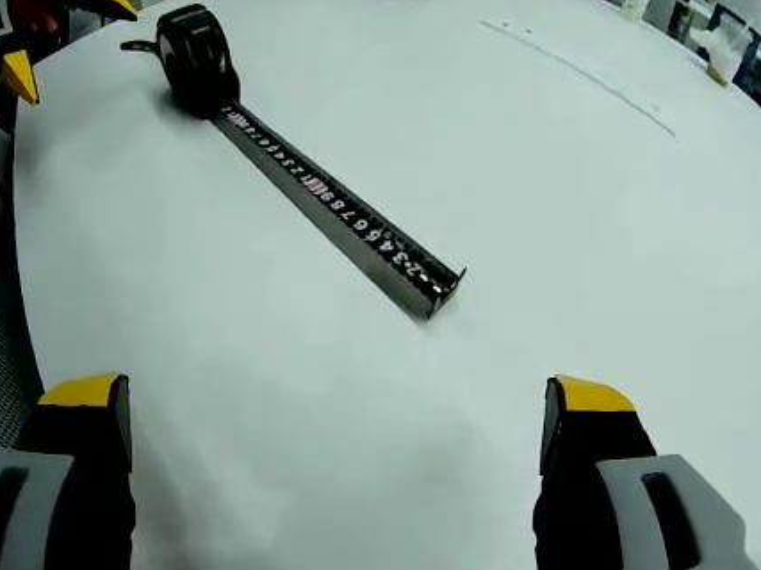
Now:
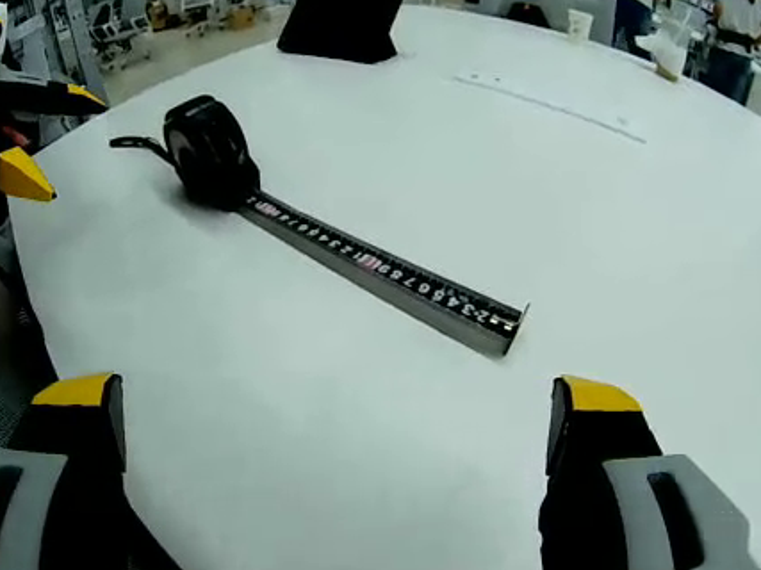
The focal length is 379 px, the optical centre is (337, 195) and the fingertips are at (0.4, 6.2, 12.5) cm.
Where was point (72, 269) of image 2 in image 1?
[54, 163]
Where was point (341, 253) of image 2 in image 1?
[291, 174]
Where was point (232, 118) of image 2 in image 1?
[218, 28]
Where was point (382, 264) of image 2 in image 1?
[327, 191]
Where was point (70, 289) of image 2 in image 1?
[47, 183]
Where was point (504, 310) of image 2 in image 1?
[440, 268]
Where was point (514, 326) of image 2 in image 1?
[445, 289]
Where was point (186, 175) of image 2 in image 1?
[172, 79]
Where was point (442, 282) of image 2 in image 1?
[383, 222]
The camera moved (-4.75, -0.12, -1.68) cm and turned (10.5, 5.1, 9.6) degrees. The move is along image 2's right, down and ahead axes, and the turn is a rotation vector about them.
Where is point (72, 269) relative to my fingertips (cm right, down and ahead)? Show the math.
Same point in image 1: (54, 163)
Lens distortion: too large to triangulate
Depth ≈ 25.3 cm
Right of the camera ≈ -22.0 cm
Down from the camera ≈ 6.1 cm
From the fingertips = (right, down, depth) − fingertips = (-22.0, 6.1, 25.3) − (0.4, 6.2, 12.5) = (-22.4, -0.1, 12.8) cm
Between the fingers? no
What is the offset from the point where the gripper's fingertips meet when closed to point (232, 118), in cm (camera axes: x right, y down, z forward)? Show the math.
Same point in image 1: (218, 28)
Lens distortion: too large to triangulate
Depth ≈ 28.8 cm
Right of the camera ≈ -8.3 cm
Down from the camera ≈ -6.1 cm
From the fingertips = (right, down, depth) − fingertips = (-8.3, -6.1, 28.8) − (0.4, 6.2, 12.5) = (-8.7, -12.3, 16.3) cm
Between the fingers? no
